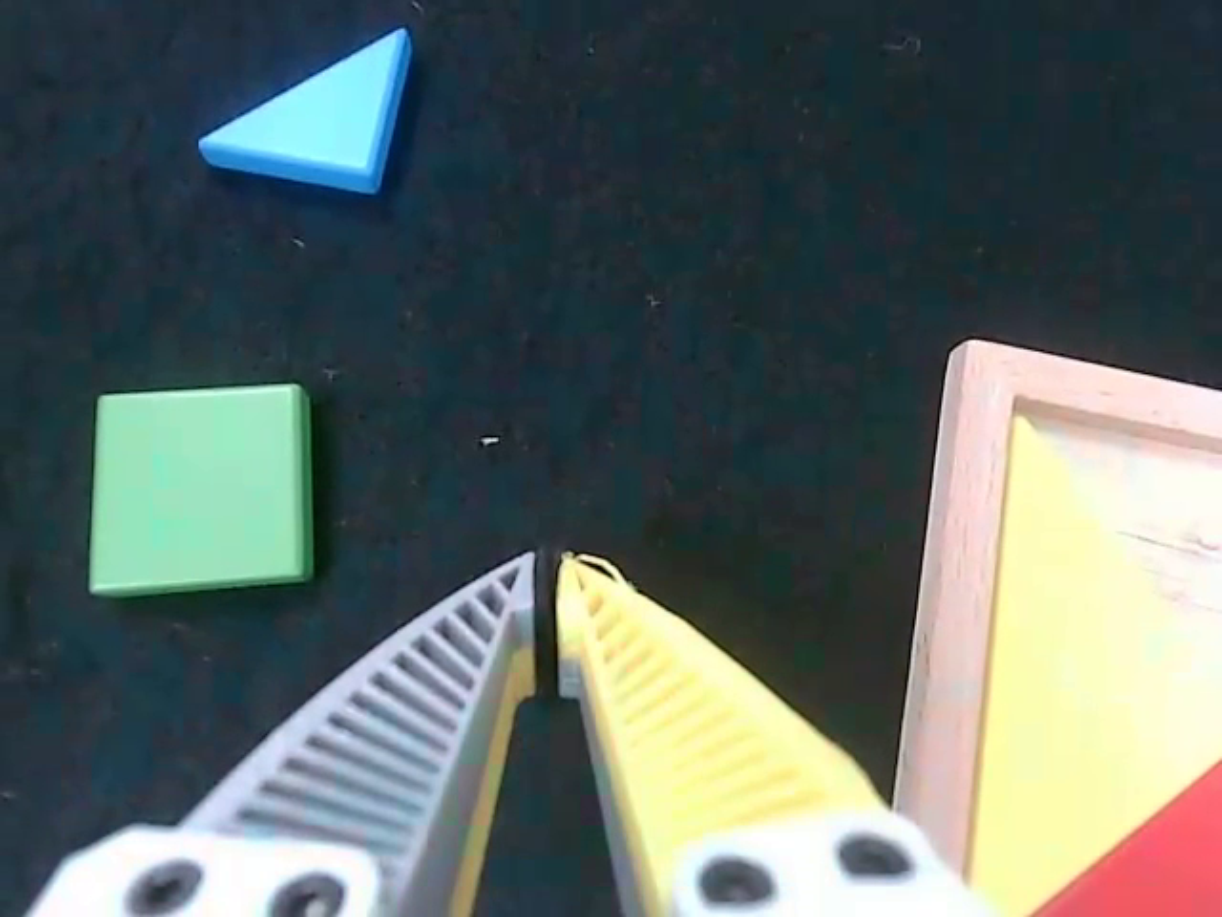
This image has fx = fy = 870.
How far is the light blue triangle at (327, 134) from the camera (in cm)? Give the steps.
True span: about 2.5 cm
Edges: (300, 84), (359, 191)
Span in the image = sqrt((359 - 300)^2 + (191 - 84)^2) = 122 px
Distance = focal length * true span / span in the image = 870 * 2.5 / 122 = 17.8 cm
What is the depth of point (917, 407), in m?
0.171
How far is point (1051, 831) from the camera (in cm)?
15.2
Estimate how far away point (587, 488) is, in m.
0.164
